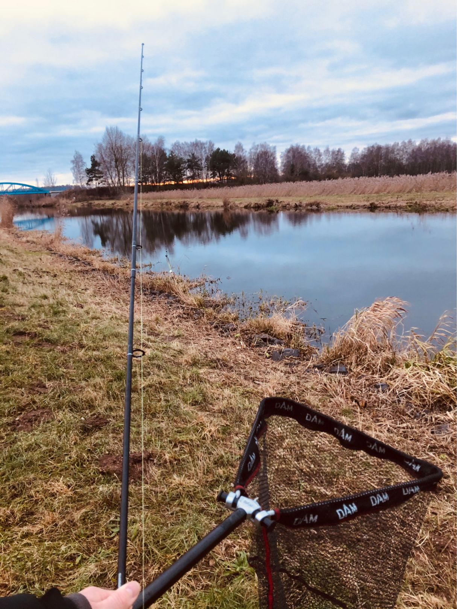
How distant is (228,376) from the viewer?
4012mm

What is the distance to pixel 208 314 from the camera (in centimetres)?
675

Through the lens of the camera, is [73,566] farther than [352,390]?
No

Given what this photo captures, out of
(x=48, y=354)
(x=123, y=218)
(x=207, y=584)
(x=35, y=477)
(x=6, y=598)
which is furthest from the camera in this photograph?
(x=123, y=218)

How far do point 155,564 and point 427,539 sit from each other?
1.49 m

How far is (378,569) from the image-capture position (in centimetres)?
139

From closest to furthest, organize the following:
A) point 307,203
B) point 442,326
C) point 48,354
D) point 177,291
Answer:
point 48,354
point 442,326
point 177,291
point 307,203

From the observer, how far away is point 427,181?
24266 millimetres

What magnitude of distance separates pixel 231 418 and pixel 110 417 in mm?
1053

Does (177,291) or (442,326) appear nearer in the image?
(442,326)

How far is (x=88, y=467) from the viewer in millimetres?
2525

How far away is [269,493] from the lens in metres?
1.70

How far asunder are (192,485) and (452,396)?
262 cm

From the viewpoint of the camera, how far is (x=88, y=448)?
269 cm

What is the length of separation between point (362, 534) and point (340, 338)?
3.55m

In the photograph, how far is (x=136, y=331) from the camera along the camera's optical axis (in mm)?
5383

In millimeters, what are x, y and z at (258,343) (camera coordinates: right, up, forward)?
(454, -588, 5438)

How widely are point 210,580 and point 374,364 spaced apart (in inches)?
122

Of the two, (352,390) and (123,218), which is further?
(123,218)

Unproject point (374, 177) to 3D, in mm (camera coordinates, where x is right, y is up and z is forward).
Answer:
(14012, 12256, 34656)

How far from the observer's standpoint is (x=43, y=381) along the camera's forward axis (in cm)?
358

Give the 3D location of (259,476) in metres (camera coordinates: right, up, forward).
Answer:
(0.13, -0.70, 1.47)

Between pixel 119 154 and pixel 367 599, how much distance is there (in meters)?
11.8
